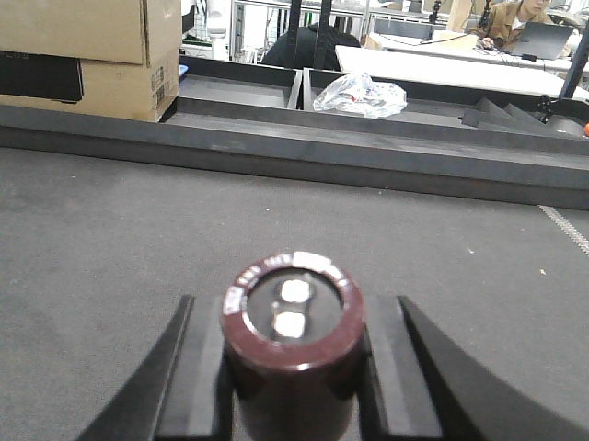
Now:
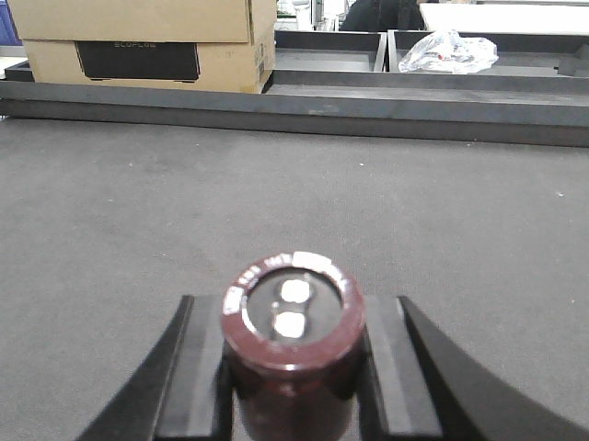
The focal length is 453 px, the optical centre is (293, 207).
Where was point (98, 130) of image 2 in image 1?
out of view
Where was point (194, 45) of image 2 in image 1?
[77, 61]
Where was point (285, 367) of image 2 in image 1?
moved
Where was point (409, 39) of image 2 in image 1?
[324, 79]
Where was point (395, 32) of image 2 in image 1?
[310, 70]
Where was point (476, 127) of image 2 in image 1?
[387, 174]
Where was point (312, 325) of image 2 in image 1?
moved
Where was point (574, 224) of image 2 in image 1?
[487, 286]
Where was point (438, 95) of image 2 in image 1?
[350, 137]
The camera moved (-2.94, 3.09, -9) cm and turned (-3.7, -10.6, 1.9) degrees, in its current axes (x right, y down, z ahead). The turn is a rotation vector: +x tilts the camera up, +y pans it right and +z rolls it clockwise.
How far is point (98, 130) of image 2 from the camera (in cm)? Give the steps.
In image 1: out of view, so can't triangulate
Depth ≈ 92.5 cm
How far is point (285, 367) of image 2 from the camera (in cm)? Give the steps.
In image 1: it moved, so can't triangulate
Depth ≈ 9.0 cm
